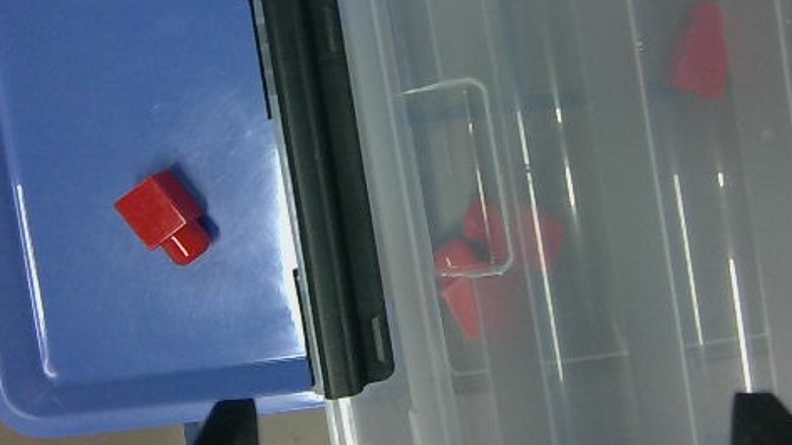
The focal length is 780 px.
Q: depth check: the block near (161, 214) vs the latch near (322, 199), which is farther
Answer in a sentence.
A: As for the block near (161, 214) and the latch near (322, 199), the farther away is the block.
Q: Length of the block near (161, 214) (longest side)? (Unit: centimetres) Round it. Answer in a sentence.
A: Based on the photo, the length of the block near (161, 214) is estimated at 6 cm.
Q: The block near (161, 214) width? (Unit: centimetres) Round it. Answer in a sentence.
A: To grasp the block near (161, 214), the gripper must open about 4 cm.
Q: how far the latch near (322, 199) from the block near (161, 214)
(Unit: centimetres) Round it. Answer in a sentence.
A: From the latch near (322, 199) to the block near (161, 214) it is 19 cm.
